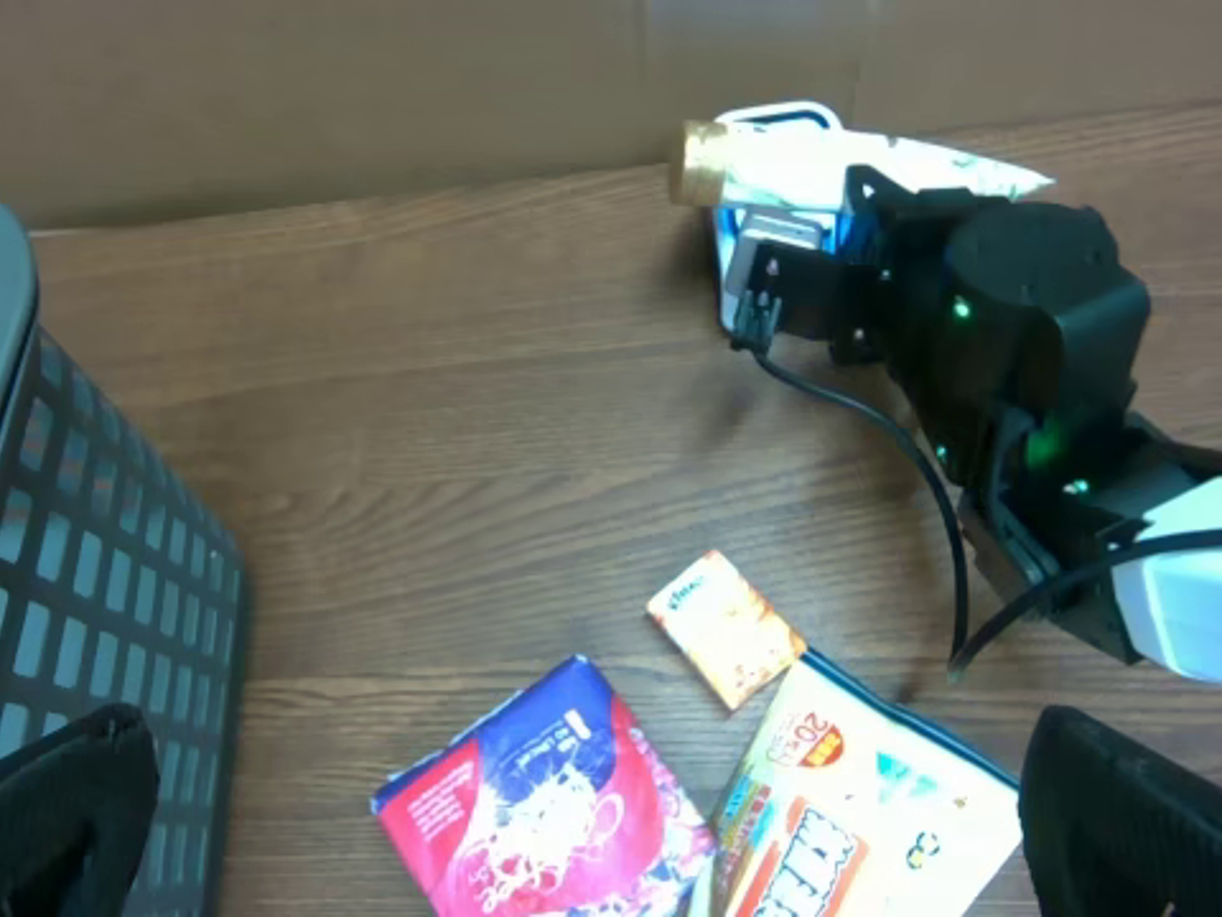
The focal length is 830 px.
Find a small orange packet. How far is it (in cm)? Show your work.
Location: (714, 612)
Endpoints: (680, 573), (769, 678)
Apparent size = sqrt((769 - 680)**2 + (678 - 573)**2) = 138 px
True size ~ 7.4 cm
Distance from the camera = focal length * true size / apparent size = 830 * 7.4 / 138 = 44.5 cm
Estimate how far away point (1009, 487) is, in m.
0.345
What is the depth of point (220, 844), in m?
0.452
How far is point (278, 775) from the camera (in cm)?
47.8
